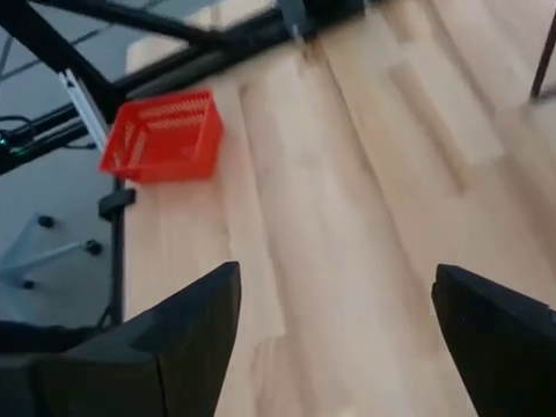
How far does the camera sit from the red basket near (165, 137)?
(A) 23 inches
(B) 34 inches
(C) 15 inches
A
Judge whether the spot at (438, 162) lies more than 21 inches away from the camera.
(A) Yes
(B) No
B
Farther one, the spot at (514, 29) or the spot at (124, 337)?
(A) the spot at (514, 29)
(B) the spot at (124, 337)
A
